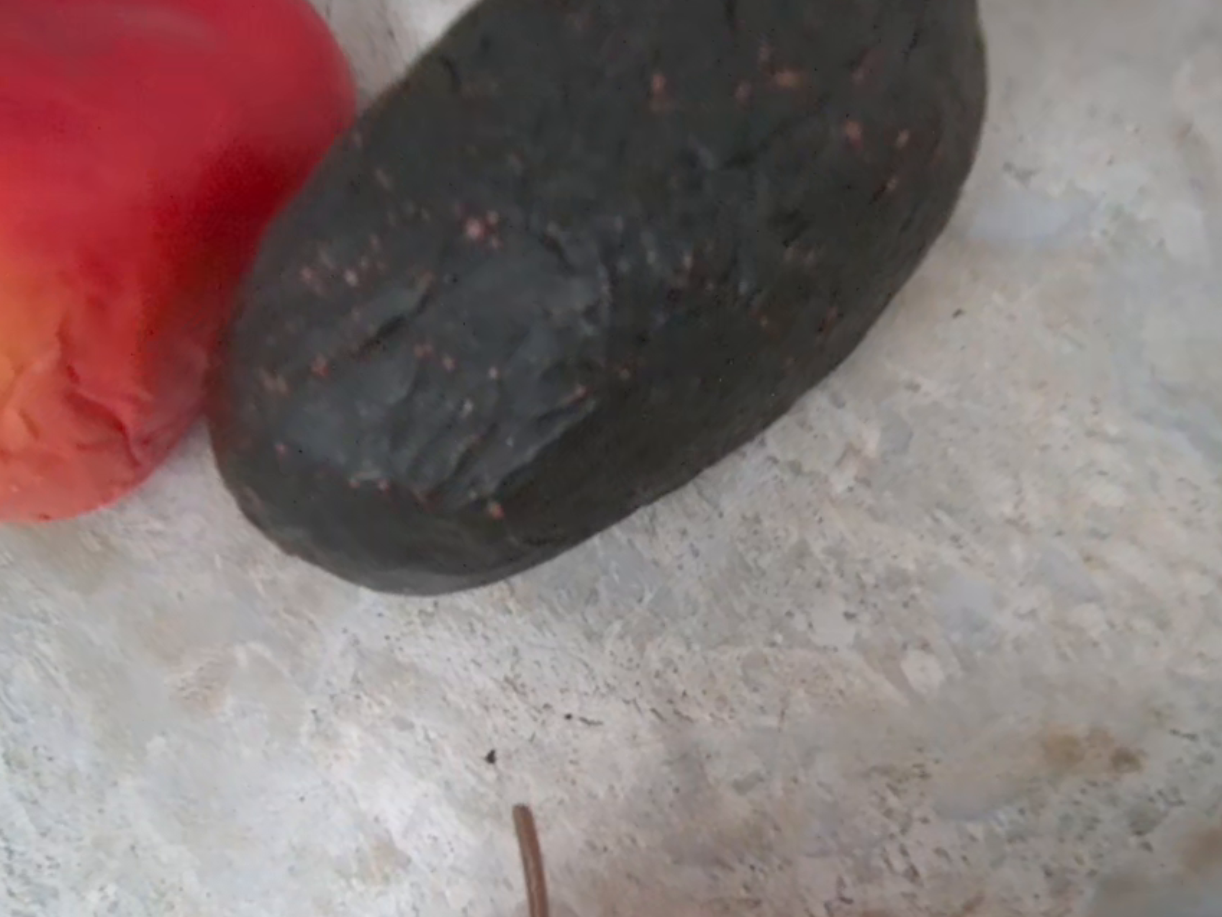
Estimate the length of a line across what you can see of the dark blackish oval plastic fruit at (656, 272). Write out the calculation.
Real span ≈ 4.9 cm
Edge pixels: (431, 48), (788, 403)
Apparent span = sqrt((788 - 431)^2 + (403 - 48)^2) = 503 px
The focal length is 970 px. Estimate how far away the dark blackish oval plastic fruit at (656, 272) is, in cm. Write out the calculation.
Depth = focal length * real span / apparent span = 970 * 4.9 / 503 = 9.4 cm
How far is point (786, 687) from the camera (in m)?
0.126
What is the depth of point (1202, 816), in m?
0.120
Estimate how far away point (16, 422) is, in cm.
10.4
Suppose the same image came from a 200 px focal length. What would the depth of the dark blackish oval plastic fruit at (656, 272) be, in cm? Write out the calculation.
Depth = focal length * real span / apparent span = 200 * 4.9 / 503 = 1.9 cm
